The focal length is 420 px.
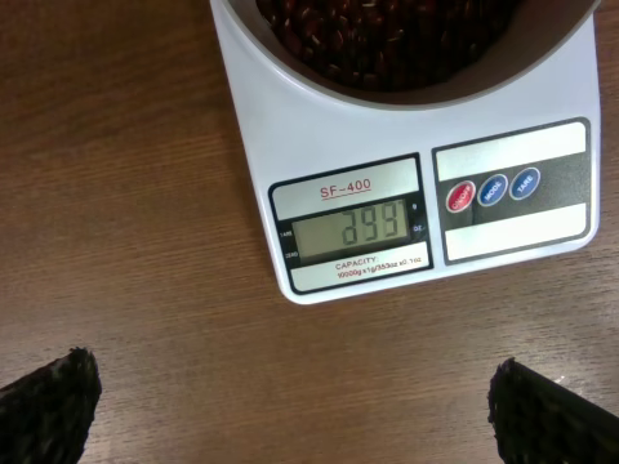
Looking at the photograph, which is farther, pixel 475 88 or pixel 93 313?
pixel 93 313

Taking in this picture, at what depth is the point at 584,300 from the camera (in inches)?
8.58

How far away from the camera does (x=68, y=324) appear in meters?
0.223

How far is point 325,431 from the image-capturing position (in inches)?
9.16

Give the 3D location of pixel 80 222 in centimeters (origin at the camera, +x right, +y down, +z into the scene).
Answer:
(-11.8, -0.5, 21.3)

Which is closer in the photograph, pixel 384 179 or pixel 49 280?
pixel 384 179

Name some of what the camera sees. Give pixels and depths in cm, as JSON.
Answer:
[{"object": "scale", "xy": [250, 142], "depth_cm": 18.1}, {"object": "grey display", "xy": [356, 226], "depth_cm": 19.3}, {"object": "red button", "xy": [461, 197], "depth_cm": 19.0}]

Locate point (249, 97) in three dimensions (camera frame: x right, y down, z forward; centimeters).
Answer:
(-2.5, -5.7, 17.7)

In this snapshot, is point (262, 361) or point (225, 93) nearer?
point (225, 93)

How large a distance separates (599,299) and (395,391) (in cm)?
11.6

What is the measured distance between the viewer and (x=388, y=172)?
0.186 m

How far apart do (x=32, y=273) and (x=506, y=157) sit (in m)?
0.242

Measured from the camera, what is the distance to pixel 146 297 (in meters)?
0.220

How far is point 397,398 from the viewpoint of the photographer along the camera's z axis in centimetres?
22.9

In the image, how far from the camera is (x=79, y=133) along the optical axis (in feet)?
0.672

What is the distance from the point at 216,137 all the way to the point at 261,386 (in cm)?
13.4

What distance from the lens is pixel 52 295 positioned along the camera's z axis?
0.220 metres

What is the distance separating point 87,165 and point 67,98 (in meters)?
0.033
